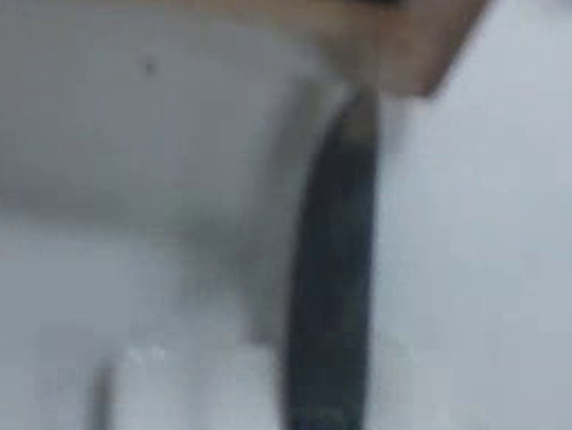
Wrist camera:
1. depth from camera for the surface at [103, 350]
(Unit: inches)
12.4 inches
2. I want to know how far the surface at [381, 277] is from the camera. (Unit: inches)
12.7 inches
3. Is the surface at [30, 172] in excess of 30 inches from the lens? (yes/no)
no
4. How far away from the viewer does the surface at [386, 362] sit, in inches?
11.9 inches
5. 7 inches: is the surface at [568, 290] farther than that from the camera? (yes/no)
yes
